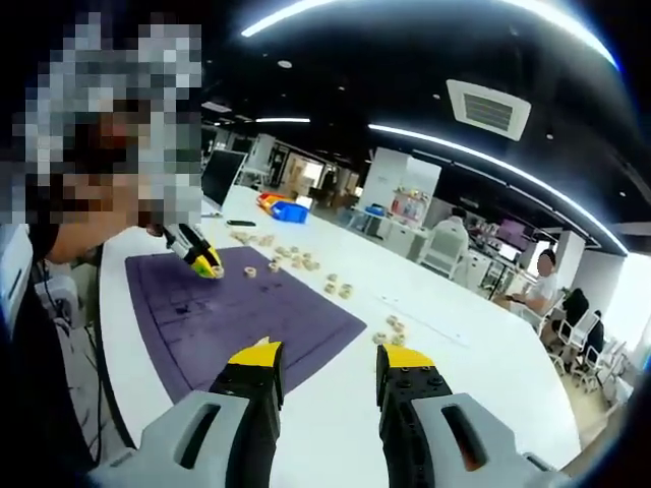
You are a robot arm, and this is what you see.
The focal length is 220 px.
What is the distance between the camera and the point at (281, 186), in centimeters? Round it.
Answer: 509 centimeters
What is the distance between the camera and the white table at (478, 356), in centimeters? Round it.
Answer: 38 centimeters
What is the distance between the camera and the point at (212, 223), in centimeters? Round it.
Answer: 67 centimeters
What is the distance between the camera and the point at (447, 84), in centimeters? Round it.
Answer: 163 centimeters
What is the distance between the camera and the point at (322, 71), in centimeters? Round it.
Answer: 234 centimeters
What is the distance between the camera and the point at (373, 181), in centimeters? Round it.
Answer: 518 centimeters
